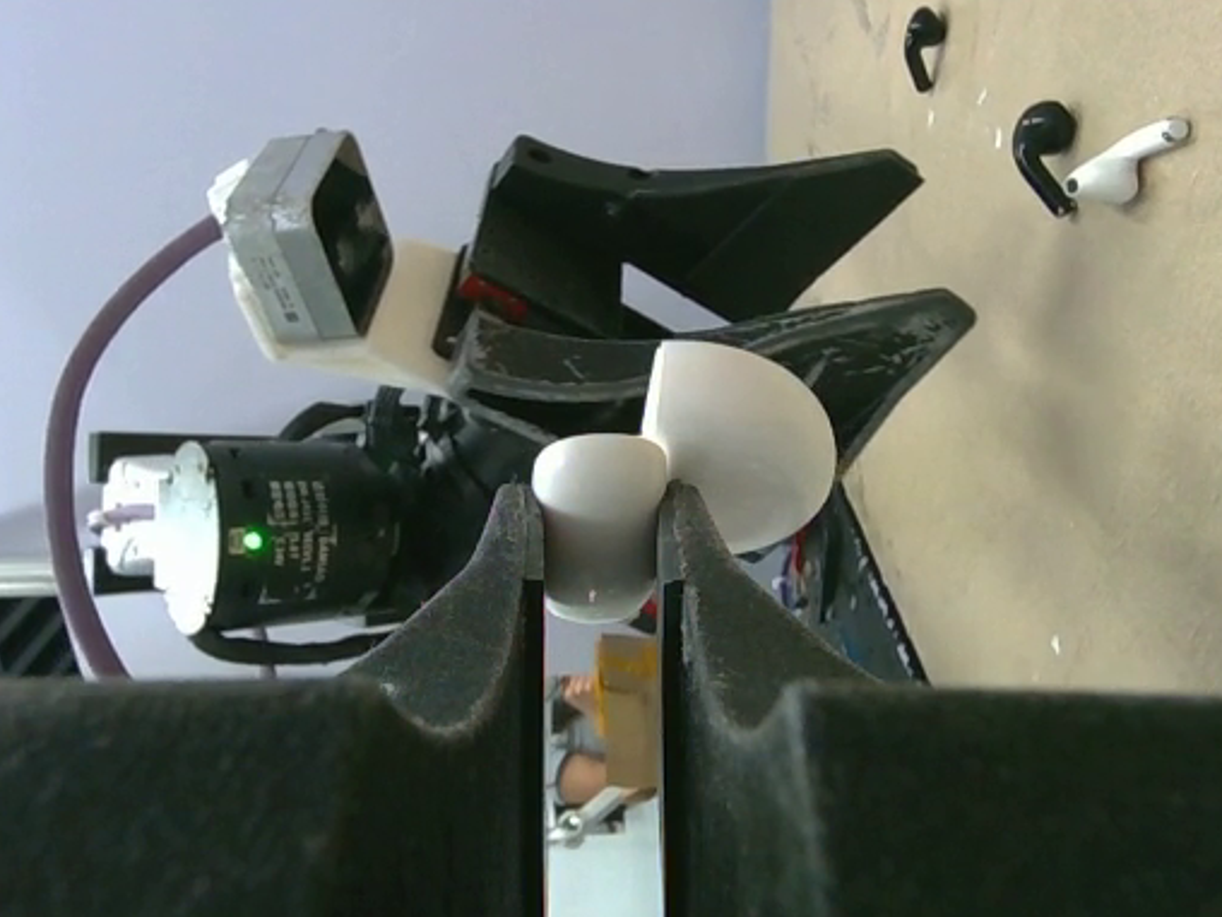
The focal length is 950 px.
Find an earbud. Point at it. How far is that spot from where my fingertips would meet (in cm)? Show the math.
Where the fingertips would meet: at (607, 500), depth ≈ 15.0 cm
Earbud: at (1110, 176), depth ≈ 23.0 cm
Forward = object depth - fingertip depth = 23.0 - 15.0 = 8.0 cm
Right of the fingertips ≈ 12.2 cm
Down from the fingertips ≈ -7.1 cm
Total distance = √(forward² + right² + down²) = √(8.0² + 12.2² + (-7.1)²) = 16.2 cm
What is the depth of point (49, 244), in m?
0.860
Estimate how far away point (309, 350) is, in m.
0.242
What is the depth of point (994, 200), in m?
0.321
